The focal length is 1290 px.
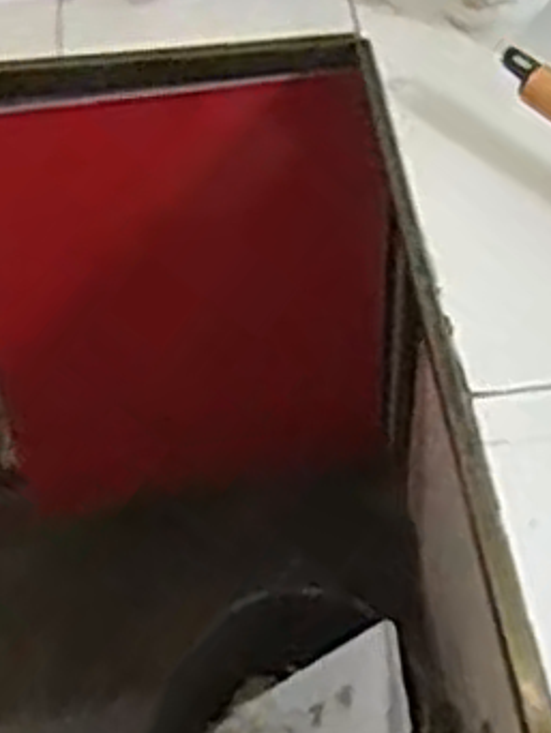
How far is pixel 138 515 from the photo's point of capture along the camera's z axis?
5.219 feet

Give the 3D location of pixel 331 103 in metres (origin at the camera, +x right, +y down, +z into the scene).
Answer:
(0.063, -0.303, 1.468)

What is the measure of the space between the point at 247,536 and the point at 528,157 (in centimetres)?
70.4

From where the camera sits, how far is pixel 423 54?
1.040 meters

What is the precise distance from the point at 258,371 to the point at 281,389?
0.116 ft

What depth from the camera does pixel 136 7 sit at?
1.107m

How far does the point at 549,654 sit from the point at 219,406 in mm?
890

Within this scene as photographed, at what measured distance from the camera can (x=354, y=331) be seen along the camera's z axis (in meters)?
1.526

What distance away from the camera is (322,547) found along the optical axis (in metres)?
1.517

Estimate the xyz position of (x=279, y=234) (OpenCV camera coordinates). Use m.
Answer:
(0.005, -0.157, 1.533)

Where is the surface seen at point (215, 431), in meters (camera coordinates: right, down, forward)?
(-0.070, 0.075, 1.579)

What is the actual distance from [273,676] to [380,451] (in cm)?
29.6

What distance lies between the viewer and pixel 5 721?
1.530 metres

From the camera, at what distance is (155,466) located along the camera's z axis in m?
1.593

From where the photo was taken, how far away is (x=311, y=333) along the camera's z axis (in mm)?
1545

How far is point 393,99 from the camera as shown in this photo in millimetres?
1025
